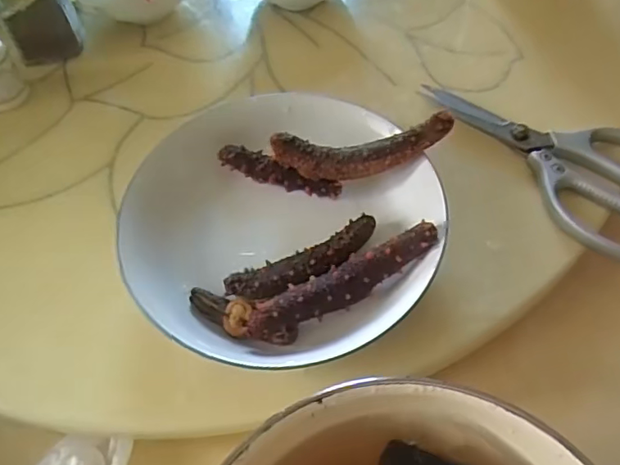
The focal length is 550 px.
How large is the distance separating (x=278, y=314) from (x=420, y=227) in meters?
0.090

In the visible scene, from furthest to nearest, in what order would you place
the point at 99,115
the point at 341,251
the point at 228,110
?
the point at 99,115, the point at 228,110, the point at 341,251

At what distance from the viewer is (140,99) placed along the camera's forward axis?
421 millimetres

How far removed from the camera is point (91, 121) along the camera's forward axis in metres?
0.416

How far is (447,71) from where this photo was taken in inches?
16.70

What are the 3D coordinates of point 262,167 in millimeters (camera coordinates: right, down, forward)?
(-30, -41, 347)

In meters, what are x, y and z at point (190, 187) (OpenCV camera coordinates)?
(-0.074, -0.028, 0.341)

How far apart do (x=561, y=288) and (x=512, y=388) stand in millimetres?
81

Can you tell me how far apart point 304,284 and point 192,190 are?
0.098 m

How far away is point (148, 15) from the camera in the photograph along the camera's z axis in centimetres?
47.7

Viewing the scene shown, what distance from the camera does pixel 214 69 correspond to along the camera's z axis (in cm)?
43.5

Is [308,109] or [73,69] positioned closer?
[308,109]

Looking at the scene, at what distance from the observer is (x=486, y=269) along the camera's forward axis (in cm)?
33.2

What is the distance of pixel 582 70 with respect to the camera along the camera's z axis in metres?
0.417

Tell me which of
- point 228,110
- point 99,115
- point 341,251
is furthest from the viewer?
point 99,115

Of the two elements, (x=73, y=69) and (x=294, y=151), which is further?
(x=73, y=69)

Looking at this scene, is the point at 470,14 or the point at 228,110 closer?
the point at 228,110

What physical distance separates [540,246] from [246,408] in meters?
0.202

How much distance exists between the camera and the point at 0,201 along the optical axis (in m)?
0.376

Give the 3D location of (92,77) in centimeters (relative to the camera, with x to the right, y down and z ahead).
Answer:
(-17.3, -12.3, 44.1)

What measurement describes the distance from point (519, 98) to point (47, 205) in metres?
0.344

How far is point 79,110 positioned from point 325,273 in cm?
24.8

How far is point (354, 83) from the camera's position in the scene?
42.5 cm
